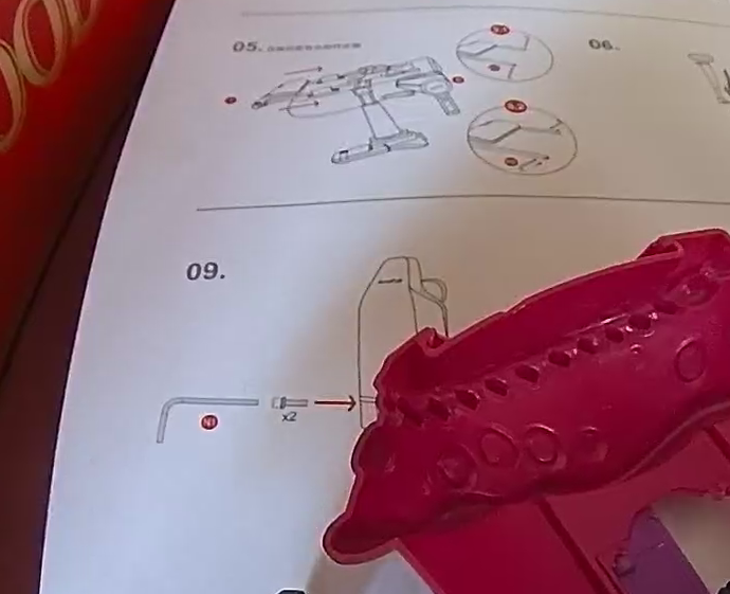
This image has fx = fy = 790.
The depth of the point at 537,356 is 14.4 cm.
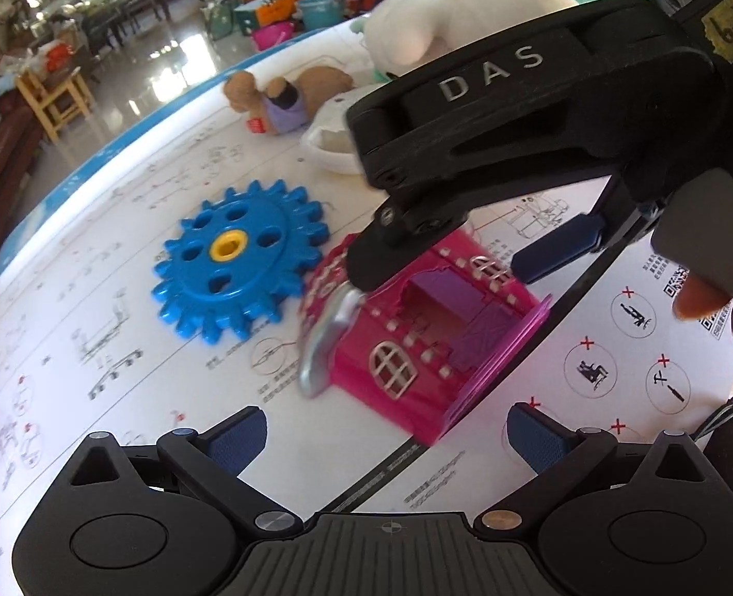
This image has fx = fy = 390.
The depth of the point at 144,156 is 35.2 cm.
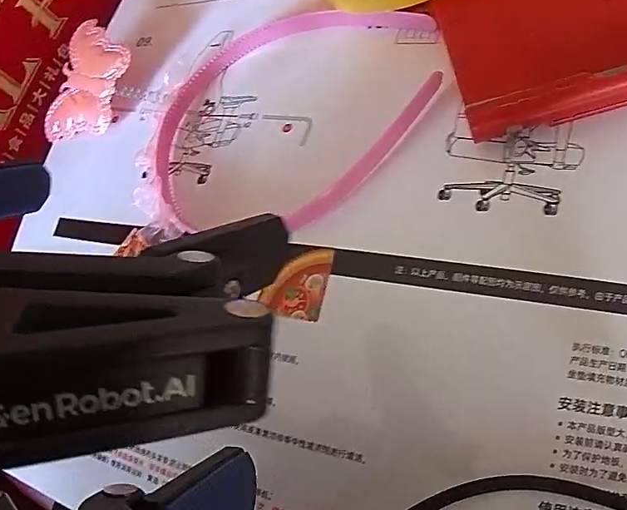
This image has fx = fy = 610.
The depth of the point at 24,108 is 34.6 cm.
